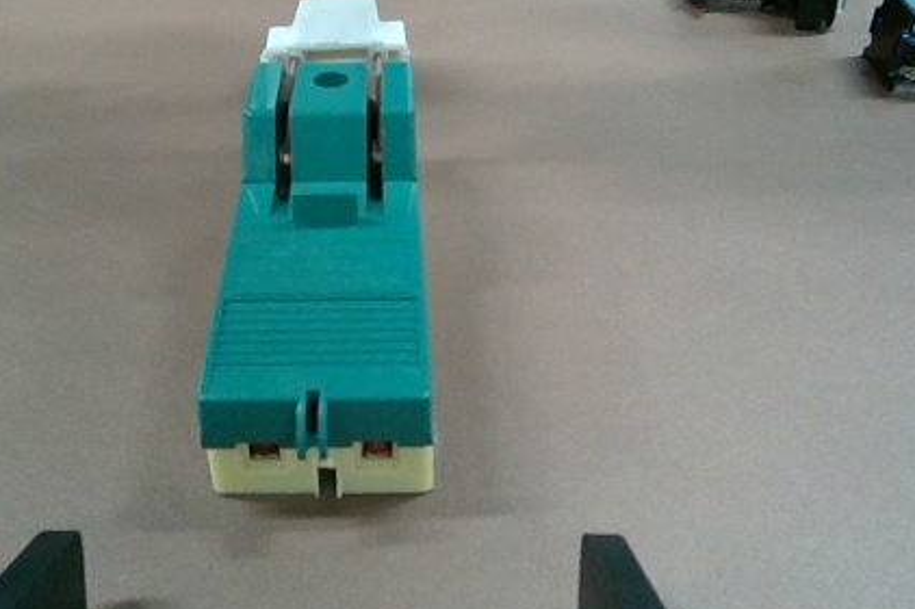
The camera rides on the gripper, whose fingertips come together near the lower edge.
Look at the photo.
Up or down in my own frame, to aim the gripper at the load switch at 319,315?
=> Shift up.
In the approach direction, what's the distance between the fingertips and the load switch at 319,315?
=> That'd be 0.5 centimeters.
